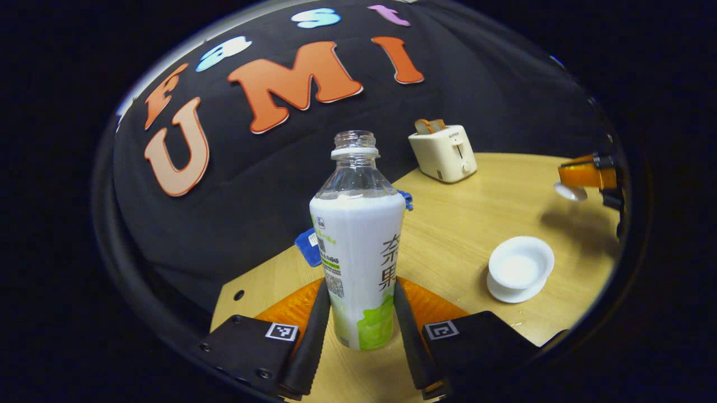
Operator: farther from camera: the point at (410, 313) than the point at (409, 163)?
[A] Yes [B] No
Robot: B
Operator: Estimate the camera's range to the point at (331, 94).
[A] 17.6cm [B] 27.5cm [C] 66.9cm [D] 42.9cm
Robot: D
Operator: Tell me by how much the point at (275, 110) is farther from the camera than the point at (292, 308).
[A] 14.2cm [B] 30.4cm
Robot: B
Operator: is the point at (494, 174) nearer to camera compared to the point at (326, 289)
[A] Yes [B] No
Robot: B
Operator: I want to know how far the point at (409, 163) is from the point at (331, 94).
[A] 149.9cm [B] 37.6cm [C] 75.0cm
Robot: B
